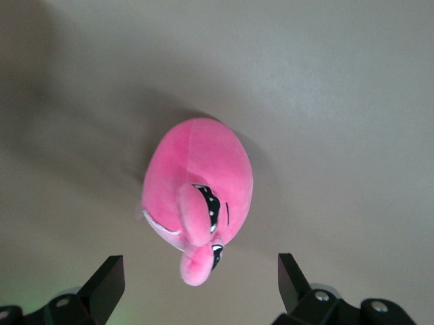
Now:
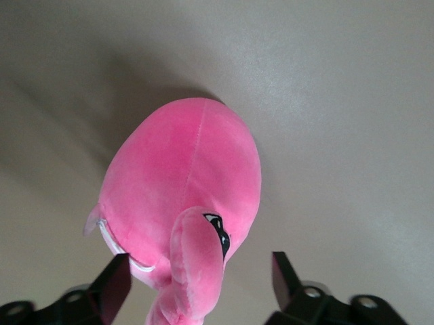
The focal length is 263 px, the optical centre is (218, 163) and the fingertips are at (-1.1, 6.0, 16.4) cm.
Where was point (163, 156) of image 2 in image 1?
[171, 160]
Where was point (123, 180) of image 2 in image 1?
[151, 182]
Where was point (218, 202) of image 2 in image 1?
[210, 180]
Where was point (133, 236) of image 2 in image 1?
[163, 214]
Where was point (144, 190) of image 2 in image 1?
[163, 184]
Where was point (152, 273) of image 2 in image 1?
[180, 236]
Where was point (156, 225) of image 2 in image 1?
[174, 203]
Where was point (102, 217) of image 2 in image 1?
[144, 208]
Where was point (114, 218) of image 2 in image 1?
[151, 207]
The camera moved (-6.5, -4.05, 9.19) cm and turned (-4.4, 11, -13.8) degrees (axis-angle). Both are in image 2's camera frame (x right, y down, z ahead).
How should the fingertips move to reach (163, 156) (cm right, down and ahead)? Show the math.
In image 1: (171, 160)
Lens distortion: small
Corrected for the turn = (171, 160) rotated by (4.4, -11, 13.8) degrees = (121, 121)
Parallax in x = 121 - 163 = -42 px
Pixels from centre = 121 - 218 = -97 px
Depth = (focal length * move right - pixels from centre * move ahead) / parallax = (263 * (-6.5) - (-97) * 9.19) / (-42) = (-1709.5 - (-891.43)) / (-42) = -818.07 / (-42) = 19.5 cm
Right of the camera = (x - centre x) * depth / focal length = (163 - 218) * 19.5 / 263 = -4.1 cm
Down from the camera = (y - centre y) * depth / focal length = (156 - 163) * 19.5 / 263 = -0.5 cm
Offset = (right, down, depth) - fingertips = (-4.1, -0.5, 19.5) - (-1.1, 6.0, 16.4) = (-3.0, -6.5, 3.1) cm
Would the fingertips close on that exact spot? no
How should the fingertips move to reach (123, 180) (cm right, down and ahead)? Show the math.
In image 1: (151, 182)
Lens distortion: small
Corrected for the turn = (151, 182) rotated by (4.4, -11, 13.8) degrees = (94, 138)
Parallax in y = 138 - 180 = -42 px
Pixels from centre = 138 - 163 = -25 px
Depth = (focal length * move down - pixels from centre * move ahead) / parallax = (263 * (-4.05) - (-25) * 9.19) / (-42) = (-1065.15 - (-229.75)) / (-42) = -835.4 / (-42) = 19.9 cm
Right of the camera = (x - centre x) * depth / focal length = (123 - 218) * 19.9 / 263 = -7.2 cm
Down from the camera = (y - centre y) * depth / focal length = (180 - 163) * 19.9 / 263 = 1.3 cm
Offset = (right, down, depth) - fingertips = (-7.2, 1.3, 19.9) - (-1.1, 6.0, 16.4) = (-6.1, -4.7, 3.5) cm
Would the fingertips close on that exact spot? no
